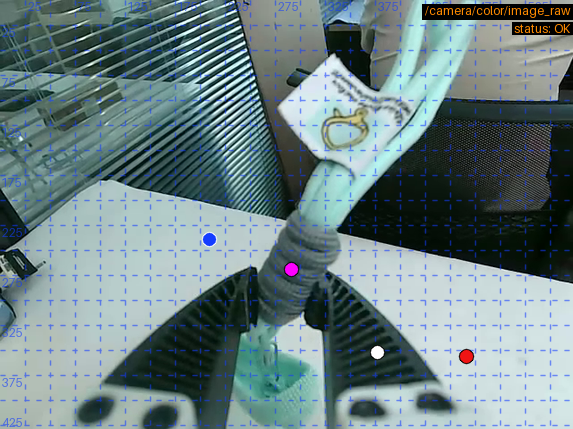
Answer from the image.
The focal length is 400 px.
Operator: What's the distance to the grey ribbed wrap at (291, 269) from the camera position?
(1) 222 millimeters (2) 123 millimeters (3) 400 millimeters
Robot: (2)
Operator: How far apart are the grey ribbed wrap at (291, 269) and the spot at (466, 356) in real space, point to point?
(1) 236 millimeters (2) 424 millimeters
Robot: (2)
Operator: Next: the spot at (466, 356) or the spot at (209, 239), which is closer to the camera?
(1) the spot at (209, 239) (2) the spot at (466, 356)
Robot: (2)
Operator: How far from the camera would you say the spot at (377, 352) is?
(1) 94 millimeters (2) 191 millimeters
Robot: (1)
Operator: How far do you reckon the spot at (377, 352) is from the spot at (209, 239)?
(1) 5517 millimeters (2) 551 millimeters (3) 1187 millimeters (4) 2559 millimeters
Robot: (2)
